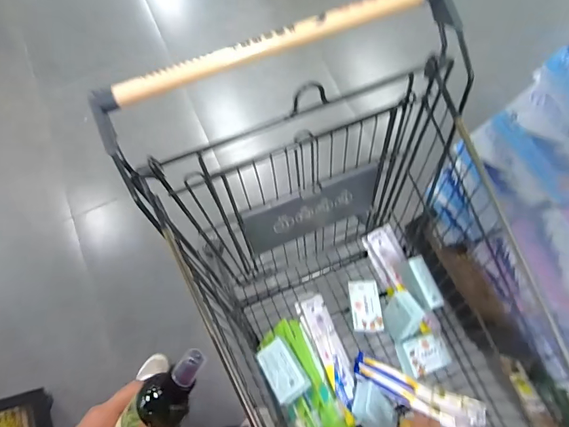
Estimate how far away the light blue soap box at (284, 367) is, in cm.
69.3
